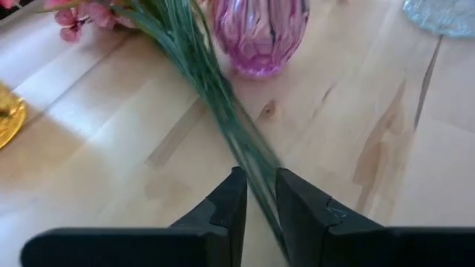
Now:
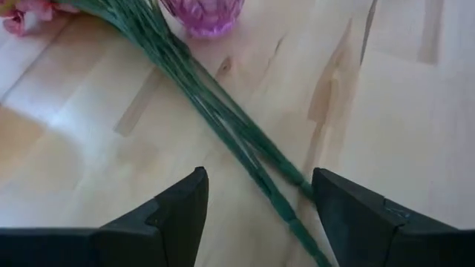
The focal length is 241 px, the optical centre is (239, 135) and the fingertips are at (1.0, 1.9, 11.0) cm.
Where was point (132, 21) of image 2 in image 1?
[187, 49]
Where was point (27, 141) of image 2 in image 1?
[62, 155]
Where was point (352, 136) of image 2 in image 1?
[402, 210]
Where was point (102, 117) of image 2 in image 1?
[139, 143]
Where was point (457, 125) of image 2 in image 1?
out of view
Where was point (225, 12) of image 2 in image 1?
[277, 56]
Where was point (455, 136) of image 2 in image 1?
out of view
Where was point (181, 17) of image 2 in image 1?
[232, 55]
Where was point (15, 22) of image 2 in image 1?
[72, 31]
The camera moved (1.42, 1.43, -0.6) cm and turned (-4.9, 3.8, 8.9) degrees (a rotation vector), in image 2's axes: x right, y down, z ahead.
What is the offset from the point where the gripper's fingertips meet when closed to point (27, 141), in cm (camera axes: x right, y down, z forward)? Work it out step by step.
In image 1: (62, 155)
Lens distortion: small
Corrected for the turn = (62, 155) rotated by (4.9, -3.8, -8.9) degrees = (42, 165)
Parallax in y = 165 - 141 = 24 px
Pixels from centre = 165 - 135 = 30 px
Depth = (focal length * move down - pixels from centre * move ahead) / parallax = (241 * 1.43 - 30 * (-0.6)) / 24 = (344.63 - (-18)) / 24 = 362.63 / 24 = 15.1 cm
Right of the camera ~ -13.5 cm
Down from the camera ~ 0.4 cm
Offset = (right, down, depth) - fingertips = (-13.5, 0.4, 15.1) - (1.0, 1.9, 11.0) = (-14.5, -1.5, 4.1) cm
Between the fingers? no
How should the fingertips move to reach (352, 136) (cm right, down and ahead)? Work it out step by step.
In image 1: (402, 210)
Lens distortion: small
Corrected for the turn = (402, 210) rotated by (4.9, -3.8, -8.9) degrees = (384, 162)
Parallax in x = 384 - 352 = 32 px
Pixels from centre = 384 - 239 = 145 px
Depth = (focal length * move right - pixels from centre * move ahead) / parallax = (241 * 1.42 - 145 * (-0.6)) / 32 = (342.22 - (-87)) / 32 = 429.22 / 32 = 13.4 cm
Right of the camera = (x - centre x) * depth / focal length = (352 - 239) * 13.4 / 241 = 6.3 cm
Down from the camera = (y - centre y) * depth / focal length = (136 - 135) * 13.4 / 241 = 0.1 cm
Offset = (right, down, depth) - fingertips = (6.3, 0.1, 13.4) - (1.0, 1.9, 11.0) = (5.3, -1.8, 2.4) cm
Between the fingers? no
